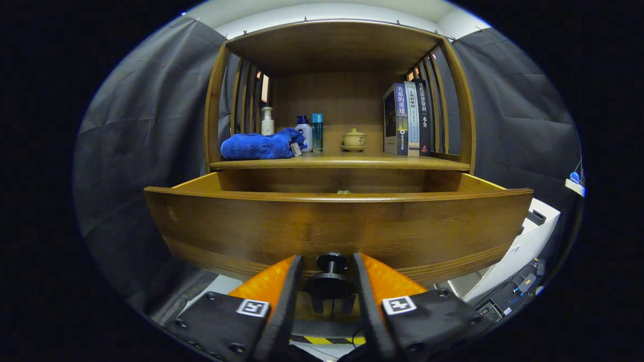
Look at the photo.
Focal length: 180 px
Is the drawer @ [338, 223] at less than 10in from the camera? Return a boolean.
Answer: True
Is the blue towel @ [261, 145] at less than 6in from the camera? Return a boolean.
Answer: False
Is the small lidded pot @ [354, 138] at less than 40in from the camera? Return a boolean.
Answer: True
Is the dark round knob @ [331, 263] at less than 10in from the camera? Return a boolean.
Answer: True
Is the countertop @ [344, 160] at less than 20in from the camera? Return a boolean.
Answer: True
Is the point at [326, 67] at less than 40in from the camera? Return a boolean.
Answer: True
